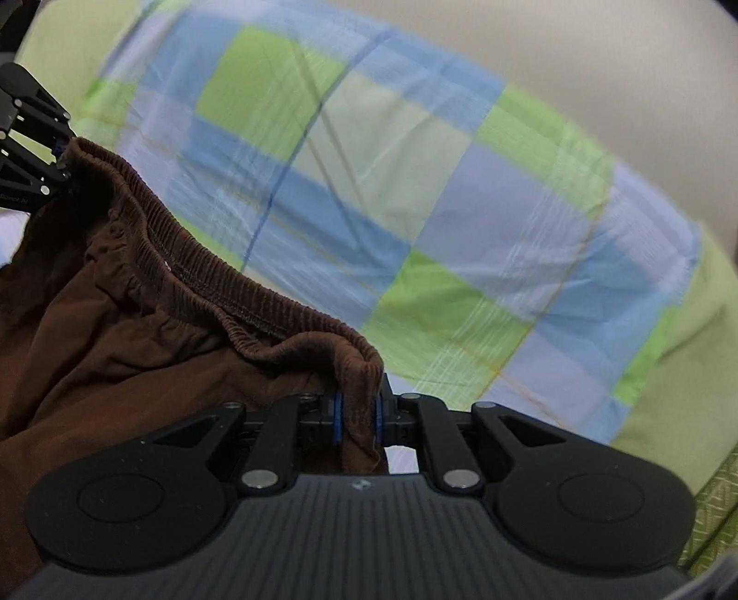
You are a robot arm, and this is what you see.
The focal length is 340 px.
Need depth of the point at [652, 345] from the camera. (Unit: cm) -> 32.1 cm.
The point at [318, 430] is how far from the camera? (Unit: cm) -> 9.5 cm.
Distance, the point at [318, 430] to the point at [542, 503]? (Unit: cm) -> 6.4 cm.
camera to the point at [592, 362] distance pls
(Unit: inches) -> 13.8 in.
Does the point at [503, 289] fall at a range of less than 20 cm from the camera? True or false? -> False.
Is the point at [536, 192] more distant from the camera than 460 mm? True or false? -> False.
